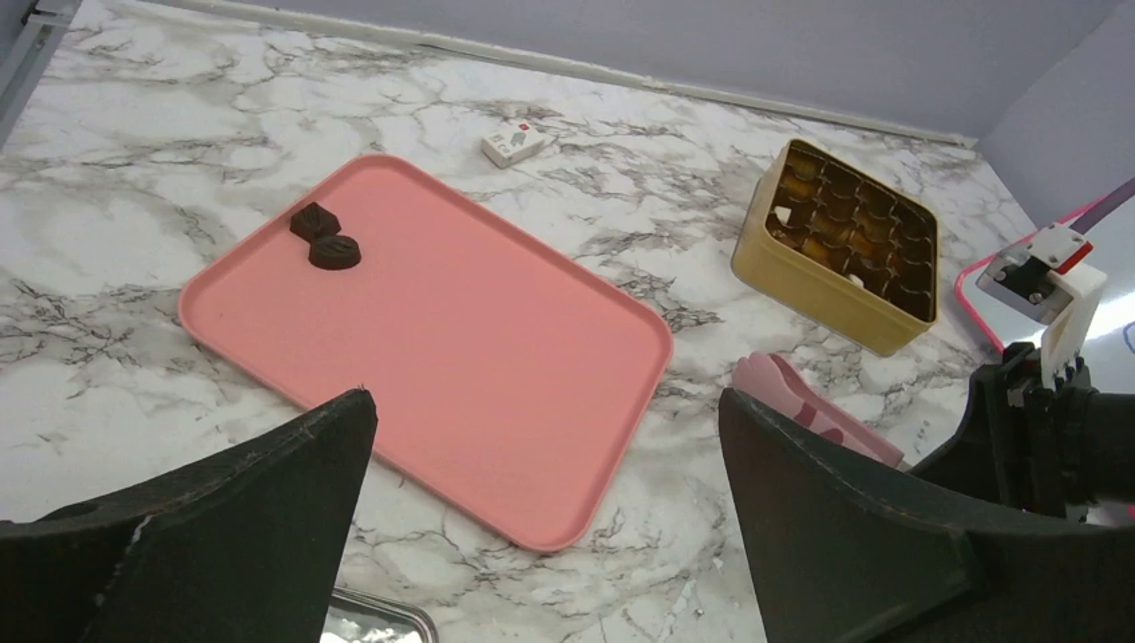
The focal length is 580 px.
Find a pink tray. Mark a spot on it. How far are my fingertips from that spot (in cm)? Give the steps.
Where the fingertips would meet: pixel (544, 402), depth ≈ 14.9 cm
Pink tray: pixel (506, 354), depth ≈ 43.1 cm
Forward = object depth - fingertip depth = 43.1 - 14.9 = 28.2 cm
Right of the fingertips ≈ -4.2 cm
Down from the fingertips ≈ 0.0 cm
Distance = √(forward² + right² + down²) = √(28.2² + (-4.2)² + 0.0²) = 28.5 cm
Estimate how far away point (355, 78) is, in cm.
55.1
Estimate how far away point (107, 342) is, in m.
0.355
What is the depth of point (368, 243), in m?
0.449
